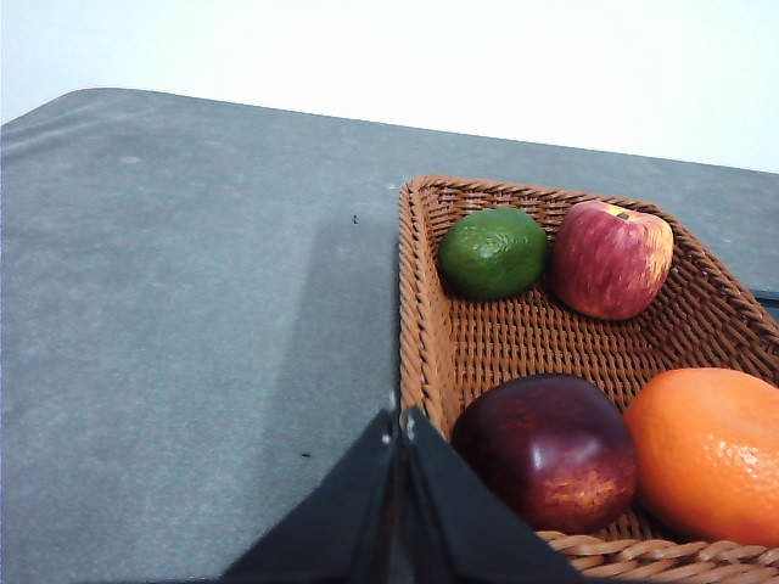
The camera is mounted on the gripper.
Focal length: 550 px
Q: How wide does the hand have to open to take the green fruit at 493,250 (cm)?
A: ~7.0cm.
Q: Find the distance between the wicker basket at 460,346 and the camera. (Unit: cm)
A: ~32.5cm.
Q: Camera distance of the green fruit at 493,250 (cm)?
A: ~33.6cm.
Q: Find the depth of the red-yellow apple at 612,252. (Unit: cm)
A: ~32.8cm.
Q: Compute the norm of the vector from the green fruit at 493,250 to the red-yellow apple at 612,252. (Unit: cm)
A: ~7.0cm.
